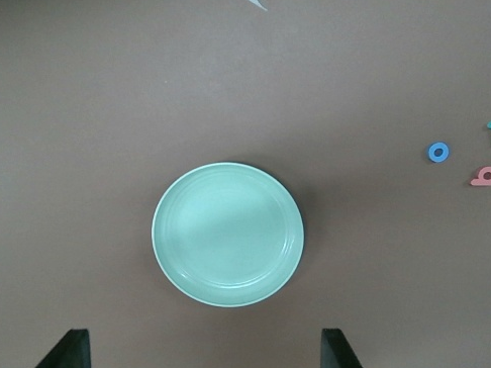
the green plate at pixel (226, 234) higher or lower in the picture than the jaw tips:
higher
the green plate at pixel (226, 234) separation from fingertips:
36 centimeters
